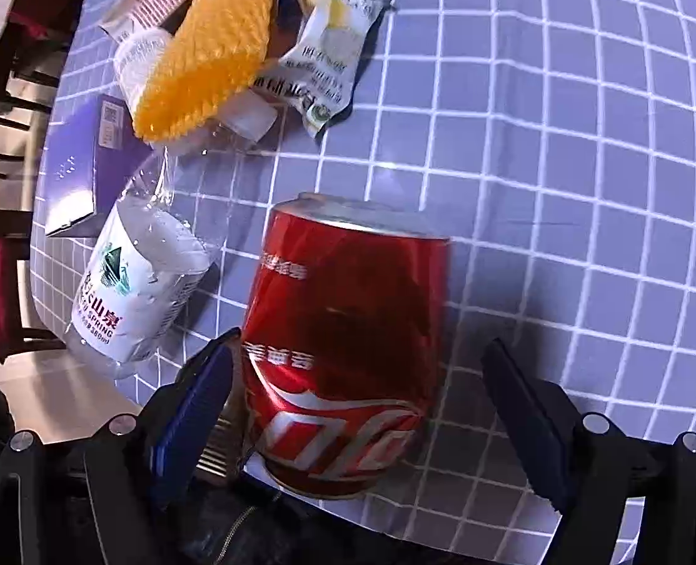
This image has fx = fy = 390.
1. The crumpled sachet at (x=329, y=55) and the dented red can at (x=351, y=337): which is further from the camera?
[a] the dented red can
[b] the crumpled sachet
[b] the crumpled sachet
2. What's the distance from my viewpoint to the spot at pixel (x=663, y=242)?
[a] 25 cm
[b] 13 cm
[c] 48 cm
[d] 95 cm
[b] 13 cm
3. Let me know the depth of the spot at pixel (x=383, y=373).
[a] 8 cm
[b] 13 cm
[b] 13 cm
